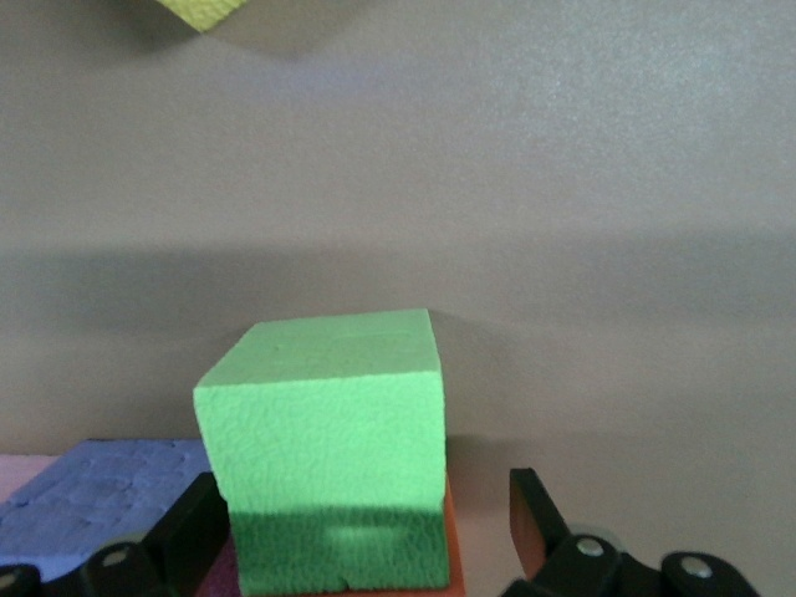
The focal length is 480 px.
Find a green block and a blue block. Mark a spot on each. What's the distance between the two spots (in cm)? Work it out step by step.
Green block: pixel (321, 409), depth ≈ 11.6 cm
Blue block: pixel (106, 490), depth ≈ 14.8 cm
Gap in the image plane ≈ 7.9 cm
Depth gap = 14.8 − 11.6 = 3.2 cm
Total distance = √(gap in the image plane² + depth gap²) = √(7.9² + 3.2²) = 8.5 cm
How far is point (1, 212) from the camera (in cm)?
16.3
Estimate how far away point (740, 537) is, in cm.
18.7
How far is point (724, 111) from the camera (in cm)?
15.0
